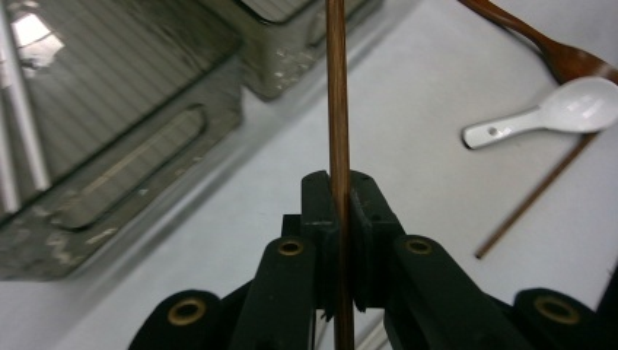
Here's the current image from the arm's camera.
Q1. Camera distance of the spot at pixel <608, 136>, in mm?
A1. 263 mm from the camera.

Q2. What's the depth to the spot at pixel <542, 158>, in mm?
A2. Estimated at 247 mm.

Q3. What's the distance to the spot at pixel <217, 96> from the camera position, in mm?
A3. Depth: 166 mm.

Q4. What distance separates the spot at pixel <556, 37> from the camera, in mm?
A4. 292 mm.

Q5. What's the camera's distance to the spot at pixel <249, 75>, in mm?
A5. 210 mm.

